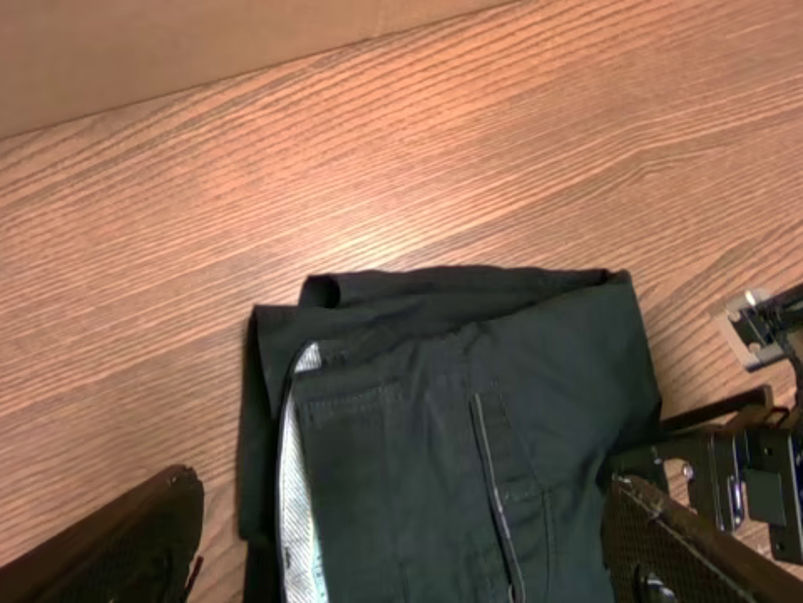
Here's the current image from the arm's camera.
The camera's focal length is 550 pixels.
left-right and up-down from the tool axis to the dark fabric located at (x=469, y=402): Right by 4.0cm; down by 14.1cm.
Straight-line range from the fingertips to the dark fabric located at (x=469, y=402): 26.3cm.
